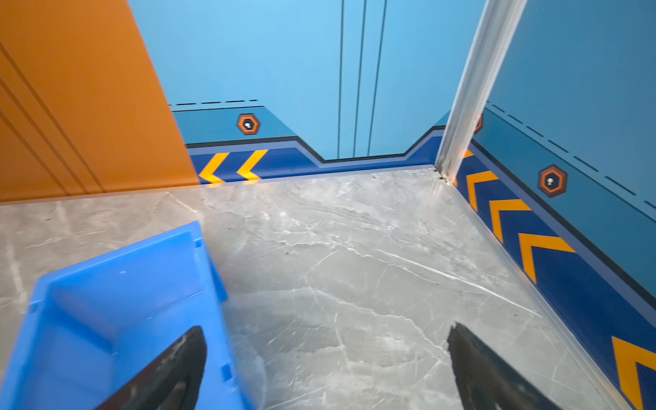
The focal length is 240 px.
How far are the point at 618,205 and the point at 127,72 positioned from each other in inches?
28.88

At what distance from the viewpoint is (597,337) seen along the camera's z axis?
33.9 cm

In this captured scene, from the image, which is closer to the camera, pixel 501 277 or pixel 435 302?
pixel 435 302

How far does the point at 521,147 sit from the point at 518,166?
0.100 ft

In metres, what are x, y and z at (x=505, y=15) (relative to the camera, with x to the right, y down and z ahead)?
(0.300, -0.300, 0.404)

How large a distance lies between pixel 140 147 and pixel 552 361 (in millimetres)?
736

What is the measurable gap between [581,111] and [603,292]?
0.745ft

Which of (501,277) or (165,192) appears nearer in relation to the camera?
(501,277)

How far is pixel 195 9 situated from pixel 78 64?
0.214 meters

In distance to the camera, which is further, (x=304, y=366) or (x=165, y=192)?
(x=165, y=192)

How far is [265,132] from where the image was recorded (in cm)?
51.0

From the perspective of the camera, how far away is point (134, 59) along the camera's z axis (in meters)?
0.396

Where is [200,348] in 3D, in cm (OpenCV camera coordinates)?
(-4.7, 4.9, 9.2)

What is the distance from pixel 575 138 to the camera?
13.22 inches

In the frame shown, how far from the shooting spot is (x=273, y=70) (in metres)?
0.437

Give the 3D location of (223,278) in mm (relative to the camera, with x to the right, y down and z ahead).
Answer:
(-159, 104, 375)

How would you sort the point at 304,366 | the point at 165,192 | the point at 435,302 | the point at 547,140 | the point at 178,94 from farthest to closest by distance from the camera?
the point at 165,192 → the point at 178,94 → the point at 547,140 → the point at 435,302 → the point at 304,366

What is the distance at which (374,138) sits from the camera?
0.558 m

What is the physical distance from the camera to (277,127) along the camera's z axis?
1.660ft

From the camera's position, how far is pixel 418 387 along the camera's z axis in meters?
0.280

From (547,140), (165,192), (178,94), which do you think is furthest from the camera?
(165,192)

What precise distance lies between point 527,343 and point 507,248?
0.205m

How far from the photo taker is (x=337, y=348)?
308mm
